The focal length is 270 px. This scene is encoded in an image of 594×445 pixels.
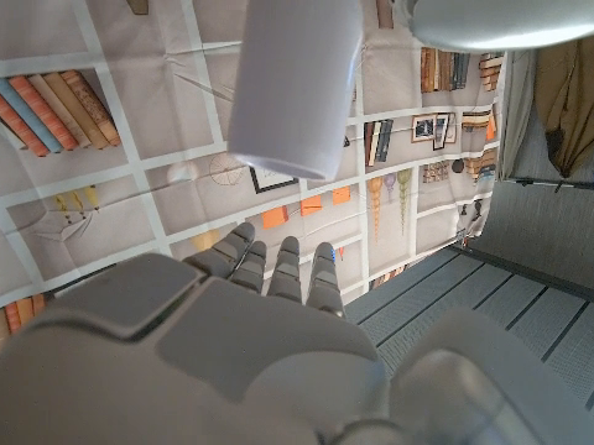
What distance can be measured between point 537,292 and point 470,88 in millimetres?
1511

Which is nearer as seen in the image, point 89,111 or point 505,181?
point 89,111

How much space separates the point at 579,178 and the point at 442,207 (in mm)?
1125

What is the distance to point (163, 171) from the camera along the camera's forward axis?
0.524 meters

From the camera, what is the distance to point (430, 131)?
824mm

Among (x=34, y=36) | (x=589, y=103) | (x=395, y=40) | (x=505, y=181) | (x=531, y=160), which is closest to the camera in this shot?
(x=34, y=36)

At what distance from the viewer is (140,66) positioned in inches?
18.45

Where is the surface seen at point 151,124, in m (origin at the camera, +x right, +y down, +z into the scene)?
(-0.251, -0.157, 0.496)

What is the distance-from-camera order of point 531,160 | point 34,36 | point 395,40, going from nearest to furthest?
point 34,36, point 395,40, point 531,160

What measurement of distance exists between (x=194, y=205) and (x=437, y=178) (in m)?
0.755

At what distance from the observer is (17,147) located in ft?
1.408

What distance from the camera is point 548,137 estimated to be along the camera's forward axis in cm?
144.0

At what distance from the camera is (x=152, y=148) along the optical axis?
19.95 inches

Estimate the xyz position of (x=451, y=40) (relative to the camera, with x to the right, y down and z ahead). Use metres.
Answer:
(0.069, -0.075, 0.122)

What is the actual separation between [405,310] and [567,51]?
4.838 ft

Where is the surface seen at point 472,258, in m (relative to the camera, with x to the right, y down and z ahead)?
(1.348, 0.260, 2.039)

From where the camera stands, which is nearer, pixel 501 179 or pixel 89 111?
pixel 89 111

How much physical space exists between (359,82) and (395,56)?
12.7 cm

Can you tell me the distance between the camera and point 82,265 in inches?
19.96

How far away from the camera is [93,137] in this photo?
0.464 m

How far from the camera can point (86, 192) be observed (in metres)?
0.479

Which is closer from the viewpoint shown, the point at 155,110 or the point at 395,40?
the point at 155,110

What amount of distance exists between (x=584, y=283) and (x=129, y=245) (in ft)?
7.611
